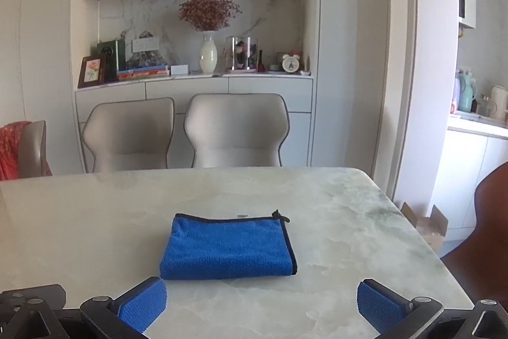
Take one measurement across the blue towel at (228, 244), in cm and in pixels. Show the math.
Actual size: about 18.4 cm
Opposite edges: (166, 247), (290, 243)
Apparent size = sqrt((290 - 166)^2 + (247 - 243)^2) = 124 px
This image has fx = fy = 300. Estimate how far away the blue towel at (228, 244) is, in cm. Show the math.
Distance = focal length * actual size / apparent size = 300 * 18.4 / 124 = 44.5 cm
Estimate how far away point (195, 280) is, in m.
0.397
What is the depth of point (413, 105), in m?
1.180
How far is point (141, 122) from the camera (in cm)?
117.6
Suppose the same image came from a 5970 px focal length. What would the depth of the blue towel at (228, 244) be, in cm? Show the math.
Distance = focal length * actual size / apparent size = 5970 * 18.4 / 124 = 885.9 cm
